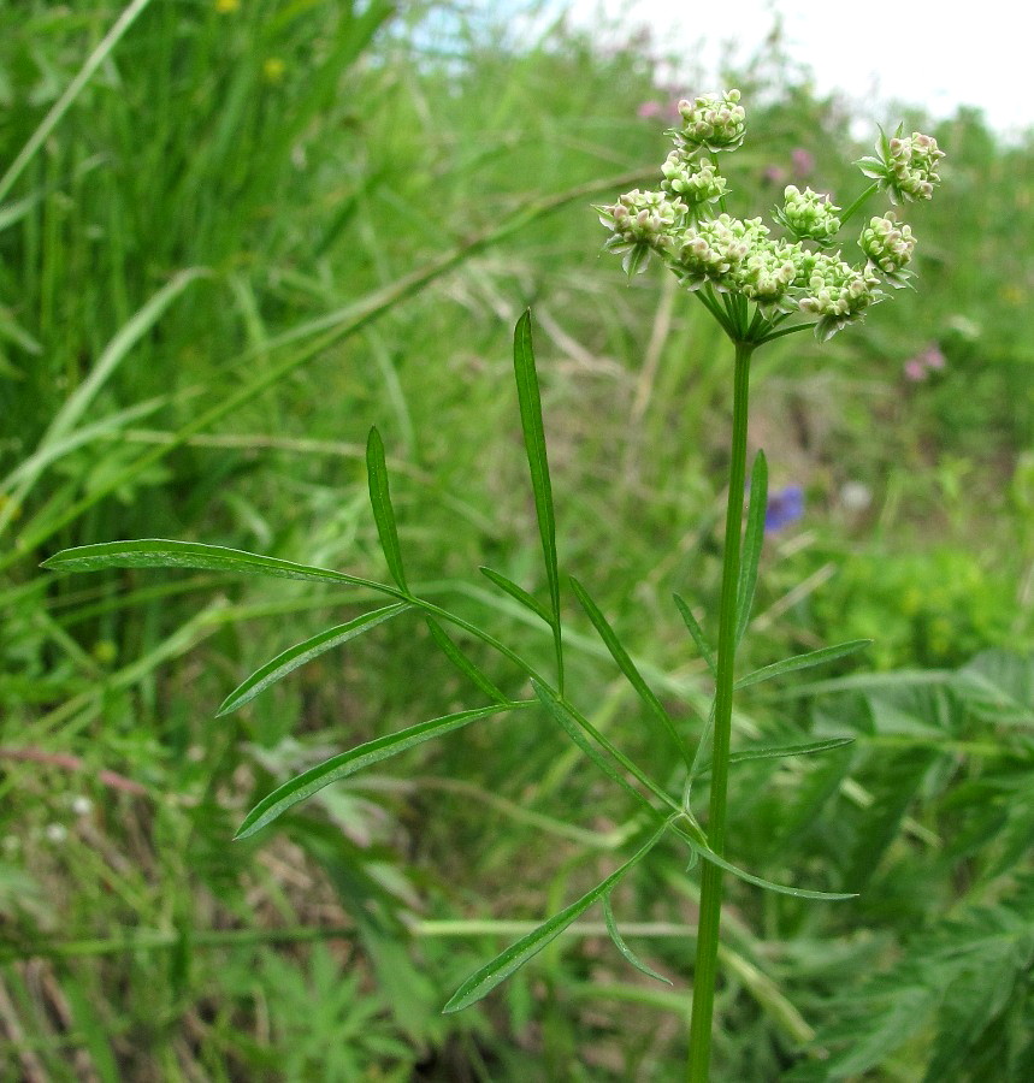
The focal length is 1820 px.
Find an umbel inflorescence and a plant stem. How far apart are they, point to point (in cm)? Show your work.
Umbel inflorescence: at (750, 247), depth ≈ 20.2 cm
Plant stem: at (724, 733), depth ≈ 20.4 cm
Difference across the image ≈ 5.4 cm
Depth difference = 20.4 - 20.2 = 0.2 cm
Distance = √(difference across the image² + depth difference²) = √(5.4² + 0.2²) = 5.4 cm
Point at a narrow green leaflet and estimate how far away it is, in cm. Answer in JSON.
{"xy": [539, 471], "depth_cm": 20.6}
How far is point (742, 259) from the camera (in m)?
0.200
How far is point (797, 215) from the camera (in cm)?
21.0
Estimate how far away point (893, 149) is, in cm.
20.8
